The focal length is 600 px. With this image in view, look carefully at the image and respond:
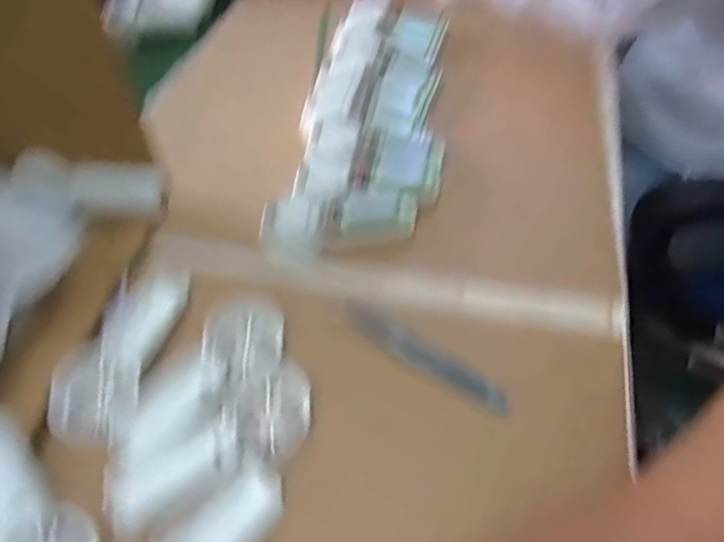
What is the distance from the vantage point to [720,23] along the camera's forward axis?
546 mm

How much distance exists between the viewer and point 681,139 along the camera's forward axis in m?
0.665

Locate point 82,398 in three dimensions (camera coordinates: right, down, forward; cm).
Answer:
(-16.0, 7.3, 34.8)

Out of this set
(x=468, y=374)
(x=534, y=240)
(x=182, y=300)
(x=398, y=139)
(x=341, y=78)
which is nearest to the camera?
(x=468, y=374)

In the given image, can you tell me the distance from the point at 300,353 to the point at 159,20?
51.5 cm

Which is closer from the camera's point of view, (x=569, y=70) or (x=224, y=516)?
(x=224, y=516)

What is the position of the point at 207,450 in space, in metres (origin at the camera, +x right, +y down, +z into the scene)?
(-0.084, 0.098, 0.328)

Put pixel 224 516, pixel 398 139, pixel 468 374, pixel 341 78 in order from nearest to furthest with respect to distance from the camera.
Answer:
pixel 224 516, pixel 468 374, pixel 398 139, pixel 341 78

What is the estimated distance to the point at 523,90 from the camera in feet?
2.239

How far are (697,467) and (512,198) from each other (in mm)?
331

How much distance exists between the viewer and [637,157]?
69.4cm

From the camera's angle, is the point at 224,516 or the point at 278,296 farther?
the point at 278,296

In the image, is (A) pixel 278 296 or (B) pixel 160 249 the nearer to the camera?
(A) pixel 278 296

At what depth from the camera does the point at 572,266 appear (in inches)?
22.96

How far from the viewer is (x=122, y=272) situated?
412 millimetres

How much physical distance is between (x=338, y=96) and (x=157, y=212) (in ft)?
0.612

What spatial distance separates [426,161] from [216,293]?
0.199 m

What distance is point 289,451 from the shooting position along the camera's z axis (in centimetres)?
32.5

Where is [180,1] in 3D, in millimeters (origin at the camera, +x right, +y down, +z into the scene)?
(-208, -311, 695)

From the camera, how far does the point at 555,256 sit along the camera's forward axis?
1.918 feet

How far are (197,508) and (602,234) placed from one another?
43.1cm

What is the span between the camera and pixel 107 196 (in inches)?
17.32

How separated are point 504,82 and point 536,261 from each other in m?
0.231
